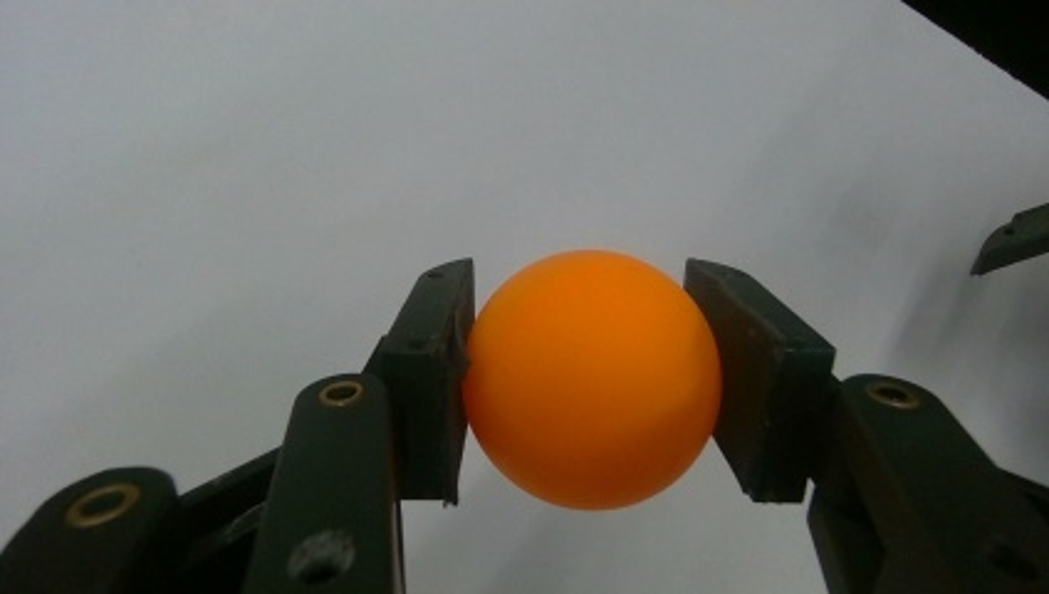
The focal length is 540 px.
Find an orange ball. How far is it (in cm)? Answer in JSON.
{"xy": [592, 389], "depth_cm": 8.0}
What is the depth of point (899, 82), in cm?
30.0
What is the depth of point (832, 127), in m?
0.274
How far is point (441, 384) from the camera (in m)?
0.078
